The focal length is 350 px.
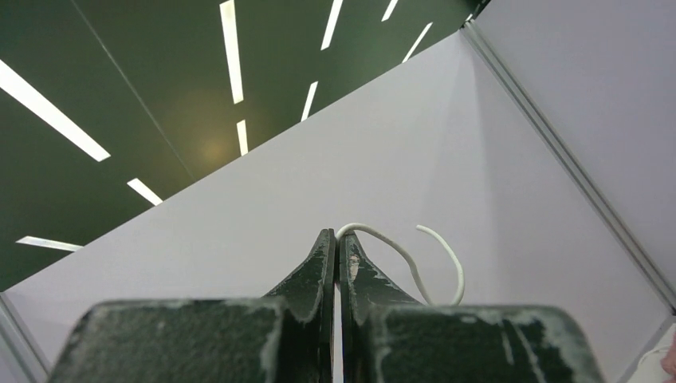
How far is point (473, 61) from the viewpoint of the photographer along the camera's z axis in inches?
37.23

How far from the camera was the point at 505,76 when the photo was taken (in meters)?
0.932

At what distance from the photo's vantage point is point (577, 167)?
911 millimetres

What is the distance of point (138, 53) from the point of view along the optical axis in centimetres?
214.6

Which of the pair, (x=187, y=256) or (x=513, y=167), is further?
(x=513, y=167)

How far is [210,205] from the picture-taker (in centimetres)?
71.8

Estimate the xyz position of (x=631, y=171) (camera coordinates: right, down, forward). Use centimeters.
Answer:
(68.7, -4.9, 81.2)

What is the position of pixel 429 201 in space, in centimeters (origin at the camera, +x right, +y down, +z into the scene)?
(20.6, 2.1, 82.7)

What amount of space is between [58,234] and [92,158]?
99.3 centimetres

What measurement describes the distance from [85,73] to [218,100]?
0.982 metres

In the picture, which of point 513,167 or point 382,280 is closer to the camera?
point 382,280

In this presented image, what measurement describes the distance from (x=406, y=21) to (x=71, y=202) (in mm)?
3603

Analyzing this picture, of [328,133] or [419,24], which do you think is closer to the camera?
[328,133]

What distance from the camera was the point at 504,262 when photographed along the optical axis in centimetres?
83.1

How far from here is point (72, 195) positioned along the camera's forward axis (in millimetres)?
2772

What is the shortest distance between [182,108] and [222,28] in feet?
2.555

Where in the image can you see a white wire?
[382, 237]

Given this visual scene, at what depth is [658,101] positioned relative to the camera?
69.6 centimetres
